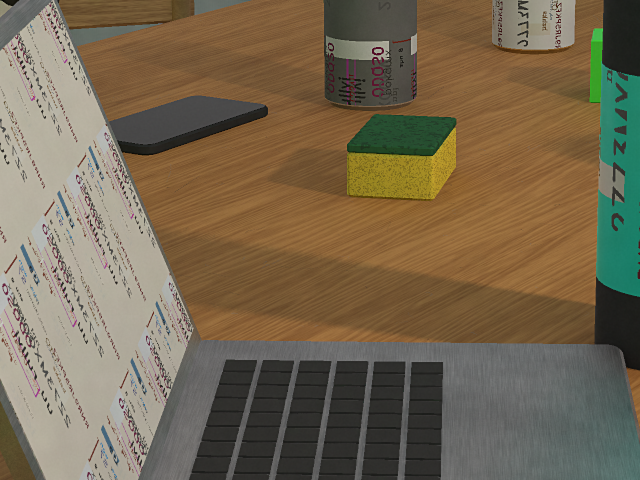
Operator: Could you estimate how far the phone at x=182, y=123 is from the camera, in metres? A rough figure will do. Leave out the unit.
Robot: 1.6
Operator: What distance is the sponge at x=401, y=157 from the camera at, in metres? A rough figure will do. Leave out the unit.
Robot: 1.4
Operator: Give me the range from the camera to the point at x=387, y=49. Give it in metres. A rough figure will do. Leave out the unit.
Robot: 1.7
Operator: Does the point at x=175, y=254 or the point at x=611, y=139 sit farther from the camera?
Robot: point at x=175, y=254
Operator: Please report the distance between the lens and the point at x=475, y=81. Give it in metres. A rough figure will do. Leave out the unit.
Robot: 1.8
Operator: Tell me the distance from the viewpoint to the point at x=98, y=336. Give it in metres. A rough figure will do. Leave out the unit.
Robot: 1.0
